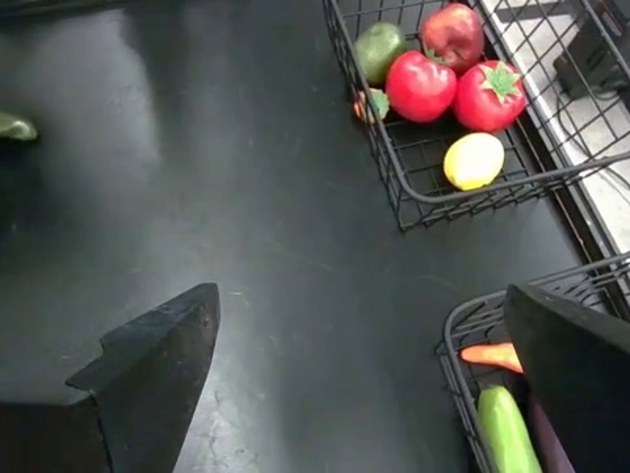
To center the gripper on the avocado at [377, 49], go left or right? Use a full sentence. In this image, the avocado at [377, 49] sits on the gripper's right.
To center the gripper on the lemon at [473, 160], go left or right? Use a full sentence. In this image, the lemon at [473, 160] sits on the gripper's right.
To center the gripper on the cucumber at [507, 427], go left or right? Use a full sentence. In this image, the cucumber at [507, 427] sits on the gripper's right.
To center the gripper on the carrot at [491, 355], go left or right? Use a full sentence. In this image, the carrot at [491, 355] sits on the gripper's right.
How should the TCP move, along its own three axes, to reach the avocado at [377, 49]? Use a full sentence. The fingertips will meet the avocado at [377, 49] after a gripper-frame move of 34 mm to the right, 79 mm up and 376 mm forward.
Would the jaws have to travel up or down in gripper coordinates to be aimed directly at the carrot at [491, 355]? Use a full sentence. For pointing at the carrot at [491, 355], the required vertical shift in the end effector's frame is down.
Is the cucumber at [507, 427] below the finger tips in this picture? Yes.
